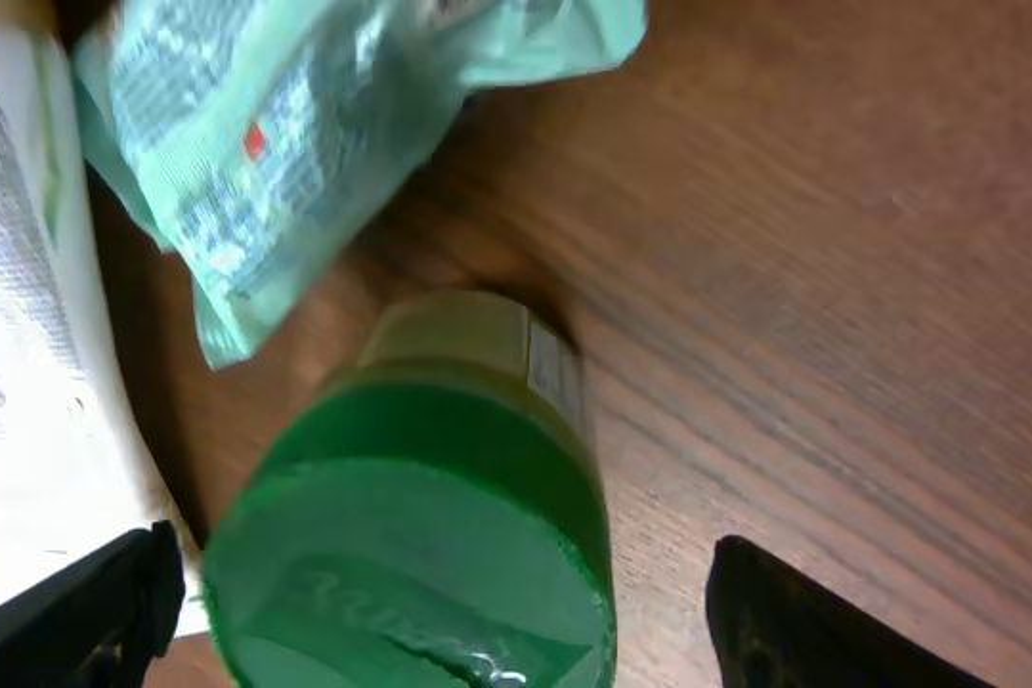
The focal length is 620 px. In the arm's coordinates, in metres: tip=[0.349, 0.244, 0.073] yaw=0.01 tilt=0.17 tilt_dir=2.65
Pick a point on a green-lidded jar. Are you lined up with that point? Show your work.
Green-lidded jar: pixel (409, 570)
Spot straight below the gripper: (427, 569)
Offset right in the image ≈ -0.001 m
Offset up in the image ≈ 0.005 m
Image right, in the arm's axes = (cos(yaw), sin(yaw)) = (cos(0.01), sin(0.01)) = (1.000, 0.010)
Image up, in the arm's axes = (-sin(yaw), cos(yaw)) = (-0.010, 1.000)
Move = offset right × image right + offset up × image up = -0.001 × (1.000, 0.010) + 0.005 × (-0.010, 1.000) = (-0.001, 0.005) m
New position = tip + move = (0.349, 0.244) + (-0.001, 0.005) = (0.348, 0.249) m
Distance to move = √((-0.001)² + 0.005²) = 0.005 m
Lined up (within 0.02 m)? 0.005 < 0.02, so yes
